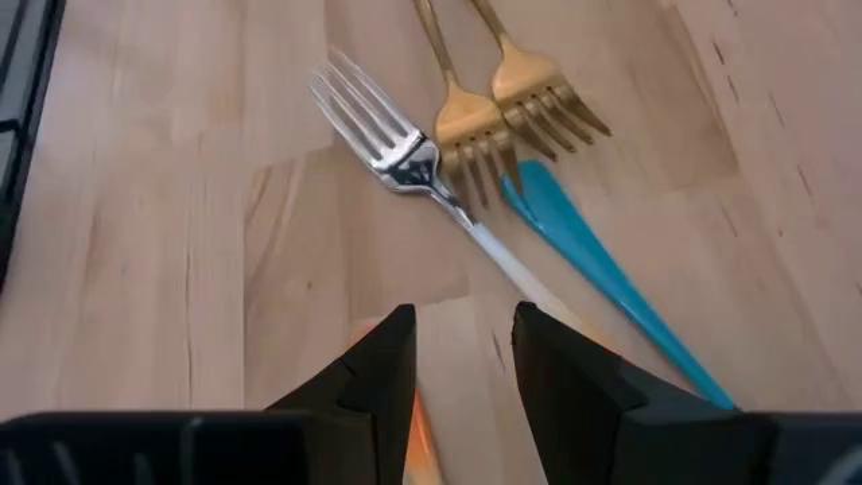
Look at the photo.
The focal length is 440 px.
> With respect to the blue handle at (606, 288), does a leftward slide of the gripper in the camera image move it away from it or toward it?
Away from it
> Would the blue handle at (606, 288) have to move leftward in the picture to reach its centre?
Yes
